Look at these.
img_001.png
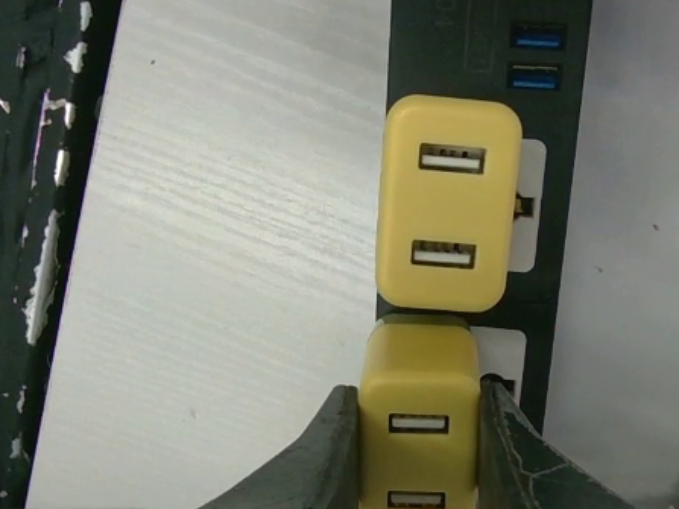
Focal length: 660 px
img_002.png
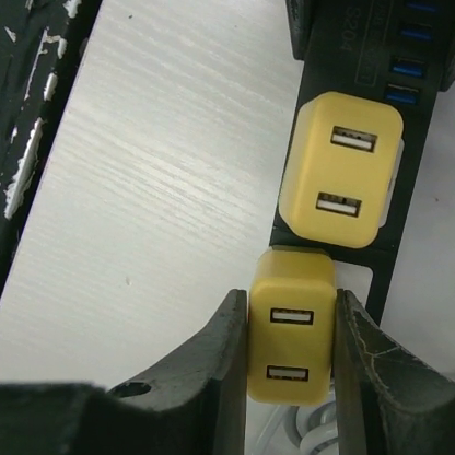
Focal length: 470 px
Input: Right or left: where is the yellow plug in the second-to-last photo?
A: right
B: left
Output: A
